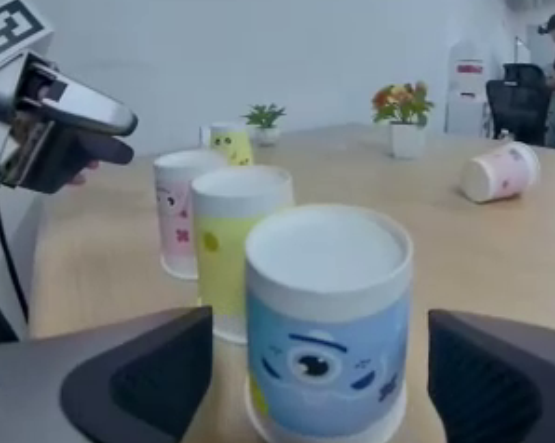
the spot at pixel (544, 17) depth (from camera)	242.6 cm
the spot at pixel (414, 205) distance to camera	30.5 cm
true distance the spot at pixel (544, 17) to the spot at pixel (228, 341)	568.8 cm
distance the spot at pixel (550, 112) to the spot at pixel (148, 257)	220.7 cm
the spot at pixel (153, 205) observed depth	34.9 cm
